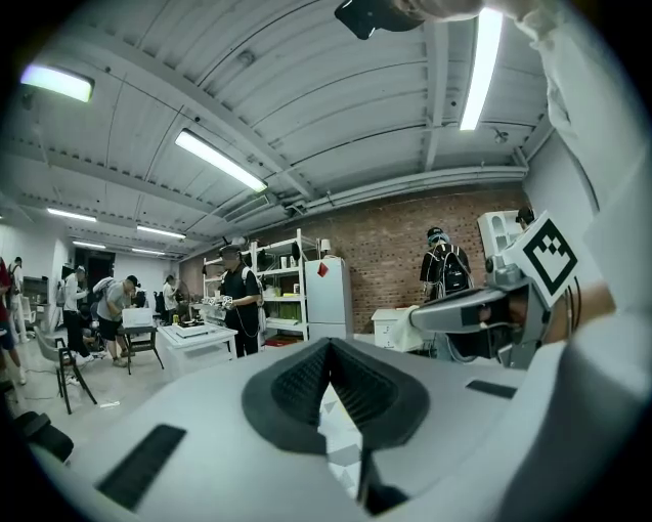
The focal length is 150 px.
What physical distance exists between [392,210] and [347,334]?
1.997 metres

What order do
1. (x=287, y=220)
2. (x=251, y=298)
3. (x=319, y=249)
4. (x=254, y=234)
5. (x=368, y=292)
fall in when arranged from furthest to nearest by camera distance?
(x=254, y=234) > (x=287, y=220) > (x=319, y=249) > (x=368, y=292) > (x=251, y=298)

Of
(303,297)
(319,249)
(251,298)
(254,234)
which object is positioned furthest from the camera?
(254,234)

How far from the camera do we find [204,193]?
227.5 cm

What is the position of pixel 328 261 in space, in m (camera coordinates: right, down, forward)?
(0.026, 0.007, 1.999)

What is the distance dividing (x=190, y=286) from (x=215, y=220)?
3531 millimetres

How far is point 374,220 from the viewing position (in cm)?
242.2

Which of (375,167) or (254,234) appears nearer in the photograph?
(375,167)

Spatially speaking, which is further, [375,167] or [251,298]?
[375,167]

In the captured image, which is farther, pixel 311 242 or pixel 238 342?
pixel 311 242

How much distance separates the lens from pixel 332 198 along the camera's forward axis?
230.3 cm

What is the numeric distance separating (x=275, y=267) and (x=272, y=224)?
0.918 meters

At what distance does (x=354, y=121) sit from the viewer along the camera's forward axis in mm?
1363

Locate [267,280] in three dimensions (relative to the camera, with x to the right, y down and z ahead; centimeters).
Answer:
(-119.6, 41.0, 303.5)

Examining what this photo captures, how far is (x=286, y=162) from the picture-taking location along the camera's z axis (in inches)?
75.35

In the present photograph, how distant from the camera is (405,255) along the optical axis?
2.180 meters

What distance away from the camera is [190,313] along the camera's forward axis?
3594mm

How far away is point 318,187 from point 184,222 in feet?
11.525

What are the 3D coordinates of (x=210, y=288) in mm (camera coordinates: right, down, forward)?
(-3011, 706, 3443)

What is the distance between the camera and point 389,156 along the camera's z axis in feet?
6.245

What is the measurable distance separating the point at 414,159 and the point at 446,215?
0.996 metres

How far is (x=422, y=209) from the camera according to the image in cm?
213.5

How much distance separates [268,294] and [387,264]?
1.910 m
